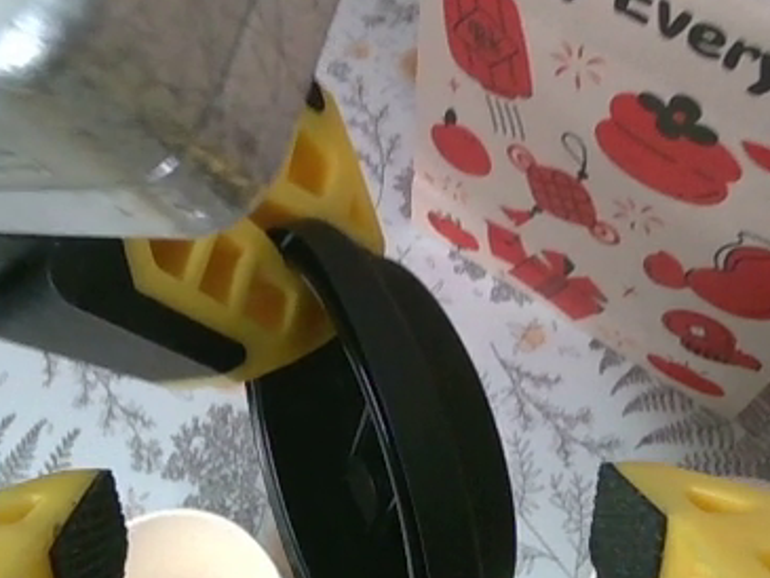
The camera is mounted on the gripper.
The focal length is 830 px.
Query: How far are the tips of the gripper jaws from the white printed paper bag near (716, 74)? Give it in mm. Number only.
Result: 229
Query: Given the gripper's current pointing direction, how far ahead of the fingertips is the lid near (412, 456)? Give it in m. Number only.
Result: 0.018
